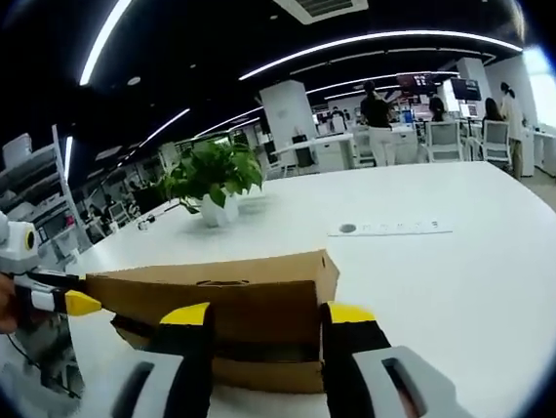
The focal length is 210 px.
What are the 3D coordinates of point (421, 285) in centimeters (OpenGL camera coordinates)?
(21.8, -11.2, -23.8)

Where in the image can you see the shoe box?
[221,326]

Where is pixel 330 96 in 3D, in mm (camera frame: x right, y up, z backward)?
(1585, 3347, -5332)

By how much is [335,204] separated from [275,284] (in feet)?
1.78

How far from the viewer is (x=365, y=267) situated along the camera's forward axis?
32.4 centimetres

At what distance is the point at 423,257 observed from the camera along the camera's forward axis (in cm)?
28.8

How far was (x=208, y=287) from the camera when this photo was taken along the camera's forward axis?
0.11 metres

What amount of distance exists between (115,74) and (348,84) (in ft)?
18.43

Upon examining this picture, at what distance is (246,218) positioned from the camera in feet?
2.33

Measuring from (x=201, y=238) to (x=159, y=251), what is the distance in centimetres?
17.2

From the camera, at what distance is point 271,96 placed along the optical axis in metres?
5.24

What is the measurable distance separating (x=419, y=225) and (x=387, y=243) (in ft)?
0.34

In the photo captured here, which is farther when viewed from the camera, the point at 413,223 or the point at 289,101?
the point at 289,101

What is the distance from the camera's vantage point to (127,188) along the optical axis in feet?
15.39

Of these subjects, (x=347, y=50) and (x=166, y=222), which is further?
(x=347, y=50)

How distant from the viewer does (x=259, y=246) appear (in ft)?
1.63

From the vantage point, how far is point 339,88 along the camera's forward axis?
5.08 m
